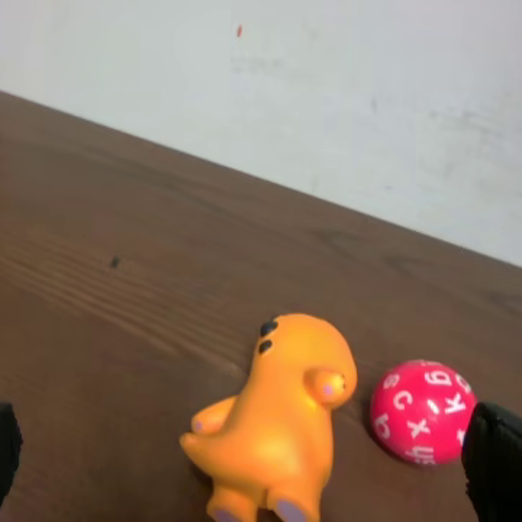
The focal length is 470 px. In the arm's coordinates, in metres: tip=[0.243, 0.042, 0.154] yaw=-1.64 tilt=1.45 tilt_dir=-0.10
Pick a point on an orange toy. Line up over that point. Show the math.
Orange toy: at (261, 441)
Where the gripper would land: below the picture
Offset right in the picture ≈ 0.039 m
Offset up in the picture ≈ 0.078 m
Picture right, in the arm's axes = (cos(yaw), sin(yaw)) = (cos(-1.64), sin(-1.64)) = (-0.069, -0.998)
Picture up, in the arm's axes = (-sin(yaw), cos(yaw)) = (0.998, -0.069)
Move = offset right * picture right + offset up * picture up = 0.039 * (-0.069, -0.998) + 0.078 * (0.998, -0.069) = (0.075, -0.044) m
Target = tip + move = (0.243, 0.042) + (0.075, -0.044) = (0.318, -0.002) m
Distance to move = sqrt(0.075^2 + (-0.044)^2) = 0.087 m
Already lined up (within 0.02 m)? 0.087 >= 0.02, so no
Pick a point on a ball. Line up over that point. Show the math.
Ball: at (425, 400)
Where the gripper would land: below the picture
Offset right in the picture ≈ 0.145 m
Offset up in the picture ≈ 0.129 m
Picture right, in the arm's axes = (cos(yaw), sin(yaw)) = (cos(-1.64), sin(-1.64)) = (-0.069, -0.998)
Picture up, in the arm's axes = (-sin(yaw), cos(yaw)) = (0.998, -0.069)
Move = offset right * picture right + offset up * picture up = 0.145 * (-0.069, -0.998) + 0.129 * (0.998, -0.069) = (0.119, -0.154) m
Target = tip + move = (0.243, 0.042) + (0.119, -0.154) = (0.362, -0.112) m
Distance to move = sqrt(0.119^2 + (-0.154)^2) = 0.195 m
Already lined up (within 0.02 m)? 0.195 >= 0.02, so no
